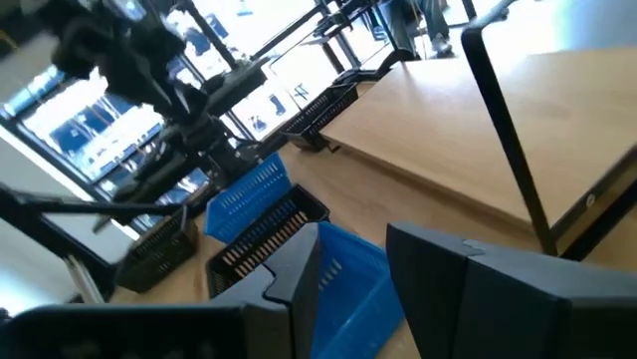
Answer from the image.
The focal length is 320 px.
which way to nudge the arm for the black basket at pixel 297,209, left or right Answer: Left
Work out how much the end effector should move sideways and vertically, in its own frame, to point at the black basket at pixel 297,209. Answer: 51 mm to the left, then 138 mm down
